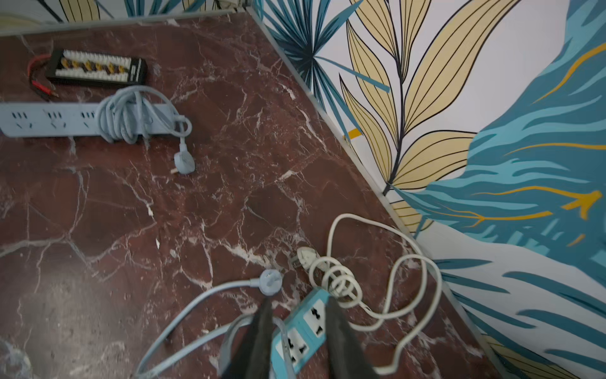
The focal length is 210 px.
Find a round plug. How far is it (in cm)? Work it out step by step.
Location: (270, 281)
Opposite edges: (259, 281), (281, 284)
Span in the image = √((281 - 259)² + (284 - 281)²) = 22 px
True span ≈ 3.7 cm
Depth = focal length · true span / span in the image = 210 · 3.7 / 22 = 35.3 cm
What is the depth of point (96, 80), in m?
0.385
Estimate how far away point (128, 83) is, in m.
0.402
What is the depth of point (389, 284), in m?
0.405
